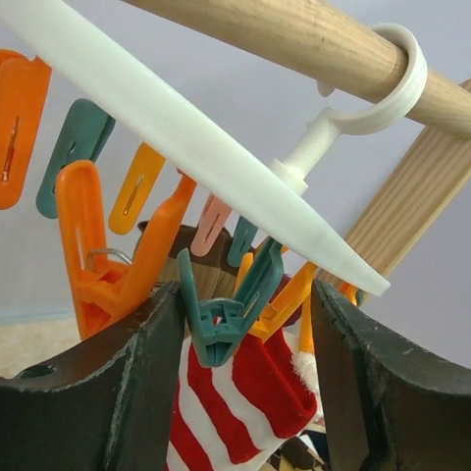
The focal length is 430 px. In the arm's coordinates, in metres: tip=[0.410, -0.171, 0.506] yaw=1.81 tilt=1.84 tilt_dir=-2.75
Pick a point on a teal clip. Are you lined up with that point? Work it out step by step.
Teal clip: at (221, 318)
Where the gripper would land, going straight down: (247, 290)
Error right in the image ≈ -0.005 m
Error up in the image ≈ -0.007 m
Image right, in the arm's axes = (cos(yaw), sin(yaw)) = (cos(1.81), sin(1.81)) = (-0.237, 0.972)
Image up, in the arm's axes = (-sin(yaw), cos(yaw)) = (-0.972, -0.237)
Move = error right × image right + error up × image up = -0.005 × (-0.237, 0.972) + (-0.007) × (-0.972, -0.237) = (0.008, -0.003) m
Goal = tip + move = (0.410, -0.171) + (0.008, -0.003) = (0.418, -0.174) m
Distance to move = √(0.008² + (-0.003)²) = 0.009 m
Lined up (within 0.02 m)? 0.009 < 0.02, so yes
